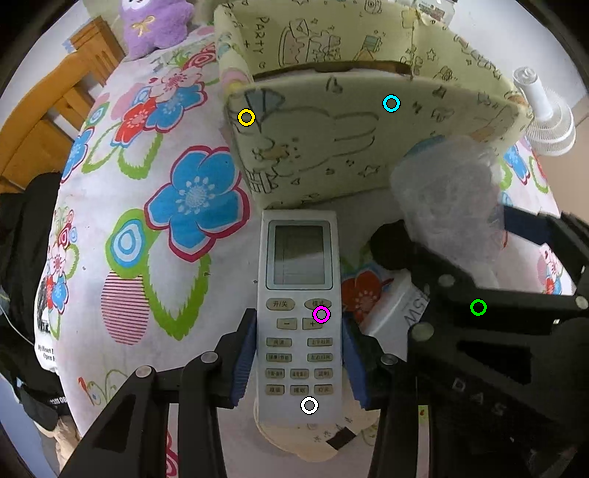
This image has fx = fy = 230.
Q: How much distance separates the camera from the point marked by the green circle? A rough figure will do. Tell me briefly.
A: Estimated at 6 centimeters.
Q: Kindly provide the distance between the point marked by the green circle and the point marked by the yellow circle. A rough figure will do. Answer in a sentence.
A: It's about 10 centimeters.
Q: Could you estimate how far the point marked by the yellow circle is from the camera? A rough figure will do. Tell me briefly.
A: Estimated at 6 centimeters.
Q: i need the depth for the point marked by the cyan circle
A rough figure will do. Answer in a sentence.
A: The camera is 6 centimeters from the point marked by the cyan circle.
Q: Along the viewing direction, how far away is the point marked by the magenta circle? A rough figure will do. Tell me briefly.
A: Approximately 10 centimeters.
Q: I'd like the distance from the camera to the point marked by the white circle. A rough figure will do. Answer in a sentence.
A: Its depth is about 9 centimeters.
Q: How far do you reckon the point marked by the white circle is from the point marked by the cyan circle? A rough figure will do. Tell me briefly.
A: approx 13 centimeters
